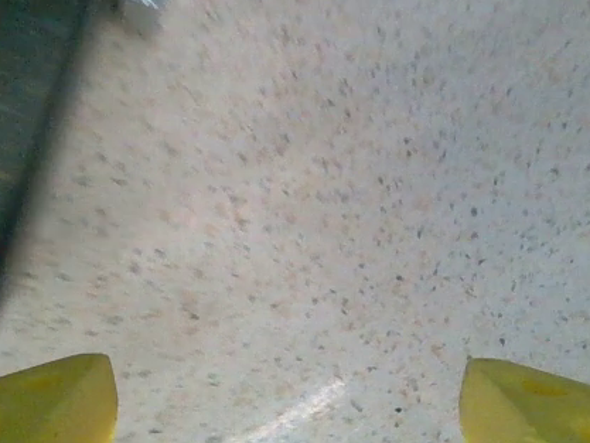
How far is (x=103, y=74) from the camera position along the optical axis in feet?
0.616

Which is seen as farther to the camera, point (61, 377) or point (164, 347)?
point (164, 347)

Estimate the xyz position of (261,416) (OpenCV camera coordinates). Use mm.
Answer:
(-13, 71, 207)

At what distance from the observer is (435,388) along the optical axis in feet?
0.767

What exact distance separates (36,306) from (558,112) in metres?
0.239

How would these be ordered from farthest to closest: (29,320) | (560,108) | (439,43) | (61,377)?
(560,108)
(439,43)
(29,320)
(61,377)

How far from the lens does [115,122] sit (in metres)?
0.189

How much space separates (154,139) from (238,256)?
52mm

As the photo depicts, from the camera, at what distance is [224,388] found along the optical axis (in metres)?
0.202

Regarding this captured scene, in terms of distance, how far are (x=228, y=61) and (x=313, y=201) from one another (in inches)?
2.46

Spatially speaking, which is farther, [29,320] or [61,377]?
[29,320]

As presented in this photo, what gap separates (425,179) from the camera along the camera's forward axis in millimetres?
234

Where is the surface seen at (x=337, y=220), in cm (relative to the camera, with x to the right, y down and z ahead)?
(1.7, -0.1, 21.9)

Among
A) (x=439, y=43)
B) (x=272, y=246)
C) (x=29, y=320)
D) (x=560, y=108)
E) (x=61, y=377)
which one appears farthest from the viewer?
(x=560, y=108)

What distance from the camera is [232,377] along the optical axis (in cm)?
20.3

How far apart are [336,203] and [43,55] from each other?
0.444ft

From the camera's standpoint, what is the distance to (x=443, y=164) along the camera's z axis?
0.778 ft

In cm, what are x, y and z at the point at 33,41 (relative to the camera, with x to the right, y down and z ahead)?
(-5.0, -3.4, 10.2)

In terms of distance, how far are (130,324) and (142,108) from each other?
76mm

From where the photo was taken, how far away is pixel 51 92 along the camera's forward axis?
4.07 inches

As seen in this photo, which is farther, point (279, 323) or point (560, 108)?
point (560, 108)

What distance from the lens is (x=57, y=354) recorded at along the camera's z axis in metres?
0.182

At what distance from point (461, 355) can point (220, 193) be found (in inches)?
4.89
